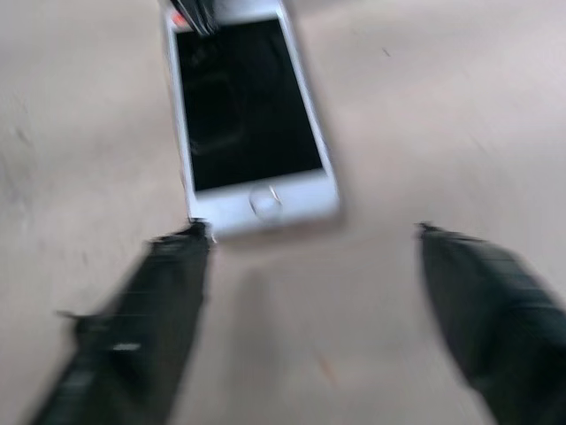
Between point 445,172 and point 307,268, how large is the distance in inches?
2.90

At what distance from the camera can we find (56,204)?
0.14 m

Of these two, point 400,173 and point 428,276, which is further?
point 400,173

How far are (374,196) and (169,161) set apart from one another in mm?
88

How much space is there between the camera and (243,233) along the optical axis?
0.14m

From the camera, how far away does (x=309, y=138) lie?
0.15 metres

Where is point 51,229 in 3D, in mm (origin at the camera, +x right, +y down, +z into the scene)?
(-93, 7, 141)

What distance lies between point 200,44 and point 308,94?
5.5 cm

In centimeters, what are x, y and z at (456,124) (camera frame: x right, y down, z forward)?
(8.1, -4.0, 15.7)

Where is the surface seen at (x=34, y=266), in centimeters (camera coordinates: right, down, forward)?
(-9.7, 2.1, 13.7)

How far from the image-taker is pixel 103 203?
14.5 centimetres

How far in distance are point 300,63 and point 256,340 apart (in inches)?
4.93

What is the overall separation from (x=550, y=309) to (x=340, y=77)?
5.22 inches

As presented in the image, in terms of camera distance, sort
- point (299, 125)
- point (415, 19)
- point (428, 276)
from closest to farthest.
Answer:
1. point (428, 276)
2. point (299, 125)
3. point (415, 19)

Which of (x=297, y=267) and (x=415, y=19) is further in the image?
(x=415, y=19)

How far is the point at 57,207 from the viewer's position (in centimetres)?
14.4

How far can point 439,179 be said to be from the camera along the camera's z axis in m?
0.15

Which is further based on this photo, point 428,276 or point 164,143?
point 164,143

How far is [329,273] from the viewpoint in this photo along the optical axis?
134 mm

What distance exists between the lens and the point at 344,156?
0.495ft

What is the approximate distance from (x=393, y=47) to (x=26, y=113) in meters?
0.17

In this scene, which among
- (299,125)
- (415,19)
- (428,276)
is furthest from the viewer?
(415,19)

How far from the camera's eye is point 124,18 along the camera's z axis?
0.17 metres
